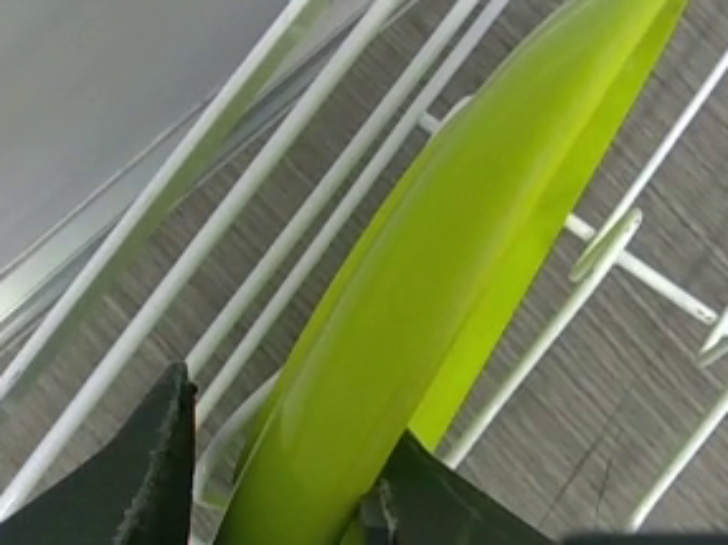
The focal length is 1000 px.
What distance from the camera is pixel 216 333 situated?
0.239 m

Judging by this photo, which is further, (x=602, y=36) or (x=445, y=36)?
(x=445, y=36)

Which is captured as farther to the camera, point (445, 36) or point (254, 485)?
point (445, 36)

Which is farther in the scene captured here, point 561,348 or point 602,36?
point 561,348

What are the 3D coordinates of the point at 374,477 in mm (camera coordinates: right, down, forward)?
(1, 20, 100)

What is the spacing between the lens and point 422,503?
9.4 cm

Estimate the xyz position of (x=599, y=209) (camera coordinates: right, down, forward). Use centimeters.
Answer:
(5.7, -1.6, 24.9)

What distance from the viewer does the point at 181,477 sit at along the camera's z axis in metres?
0.121

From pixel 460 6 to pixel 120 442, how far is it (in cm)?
17.2

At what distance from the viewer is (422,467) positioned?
10.4 cm

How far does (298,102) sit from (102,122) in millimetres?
48

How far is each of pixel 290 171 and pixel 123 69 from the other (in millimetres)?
48

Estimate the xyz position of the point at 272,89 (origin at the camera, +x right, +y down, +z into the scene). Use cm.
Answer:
(-2.4, -4.7, 25.3)

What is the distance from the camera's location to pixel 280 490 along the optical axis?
101 mm

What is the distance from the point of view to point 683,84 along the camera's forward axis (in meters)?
0.257

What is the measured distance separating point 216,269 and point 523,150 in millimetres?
152

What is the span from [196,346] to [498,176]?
15.2 centimetres

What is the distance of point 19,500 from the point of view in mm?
216

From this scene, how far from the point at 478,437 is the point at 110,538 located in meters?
0.166

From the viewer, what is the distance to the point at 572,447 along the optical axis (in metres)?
0.243

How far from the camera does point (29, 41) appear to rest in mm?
187
